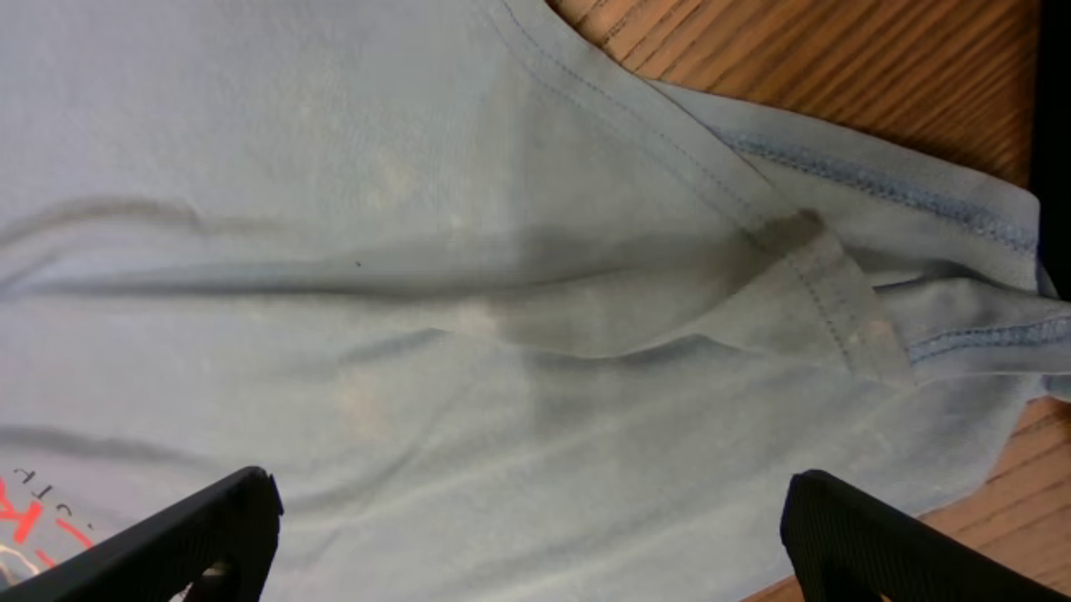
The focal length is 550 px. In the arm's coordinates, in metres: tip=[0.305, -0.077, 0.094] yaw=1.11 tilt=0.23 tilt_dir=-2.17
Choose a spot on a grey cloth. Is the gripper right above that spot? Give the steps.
Grey cloth: pixel (511, 286)
Spot straight below the gripper: (598, 291)
Gap right in the image ≈ -0.031 m
Gap up in the image ≈ -0.002 m
Image right, in the arm's axes = (cos(yaw), sin(yaw)) = (cos(1.11), sin(1.11)) = (0.445, 0.896)
Image up, in the arm's axes = (-sin(yaw), cos(yaw)) = (-0.896, 0.445)
Move = gap right × image right + gap up × image up = -0.031 × (0.445, 0.896) + (-0.002) × (-0.896, 0.445) = (-0.012, -0.029) m
Goal = tip + move = (0.305, -0.077) + (-0.012, -0.029) = (0.293, -0.106) m
Length of the move = √((-0.012)² + (-0.029)²) = 0.031 m
Lined up (within 0.02 m)? 0.031 ≥ 0.02, so no
